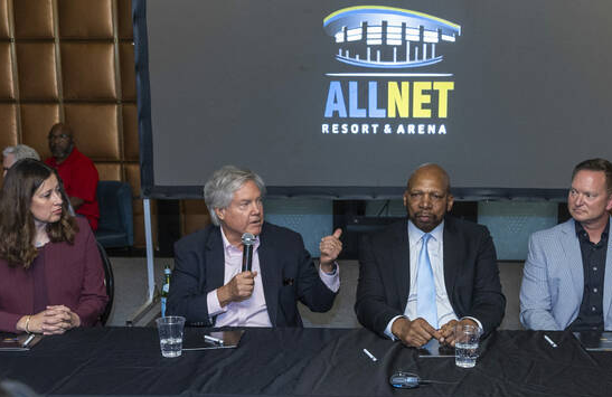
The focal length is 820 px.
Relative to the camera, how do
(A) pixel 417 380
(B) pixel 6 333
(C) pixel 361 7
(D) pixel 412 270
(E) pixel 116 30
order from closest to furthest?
1. (A) pixel 417 380
2. (B) pixel 6 333
3. (D) pixel 412 270
4. (C) pixel 361 7
5. (E) pixel 116 30

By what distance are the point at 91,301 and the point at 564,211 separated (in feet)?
13.9

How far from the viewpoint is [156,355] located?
248cm

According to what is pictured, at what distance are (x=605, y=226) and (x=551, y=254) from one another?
25 cm

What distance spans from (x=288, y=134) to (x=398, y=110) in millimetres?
704

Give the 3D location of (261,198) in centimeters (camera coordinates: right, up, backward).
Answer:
(-16, 0, -314)

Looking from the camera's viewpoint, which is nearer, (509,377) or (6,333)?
(509,377)

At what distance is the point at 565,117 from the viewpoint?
192 inches

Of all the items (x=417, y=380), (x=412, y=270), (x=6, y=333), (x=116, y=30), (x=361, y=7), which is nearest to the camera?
(x=417, y=380)

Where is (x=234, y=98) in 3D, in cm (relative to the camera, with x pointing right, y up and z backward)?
(-43, 60, -517)

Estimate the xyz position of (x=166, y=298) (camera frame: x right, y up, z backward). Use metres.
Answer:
(-0.54, -0.39, -3.25)

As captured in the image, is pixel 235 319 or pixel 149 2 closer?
pixel 235 319

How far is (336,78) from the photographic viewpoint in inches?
200

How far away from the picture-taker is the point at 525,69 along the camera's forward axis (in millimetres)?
4895

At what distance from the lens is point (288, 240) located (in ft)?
10.8

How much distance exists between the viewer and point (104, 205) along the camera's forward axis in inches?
263

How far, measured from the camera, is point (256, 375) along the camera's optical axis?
2.28 meters

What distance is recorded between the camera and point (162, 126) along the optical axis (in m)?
5.24

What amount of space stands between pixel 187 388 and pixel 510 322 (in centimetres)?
340

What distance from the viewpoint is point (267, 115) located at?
5166mm

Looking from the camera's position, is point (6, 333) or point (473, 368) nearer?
point (473, 368)

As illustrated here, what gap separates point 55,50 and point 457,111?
3654mm

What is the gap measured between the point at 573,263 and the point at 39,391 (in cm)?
200
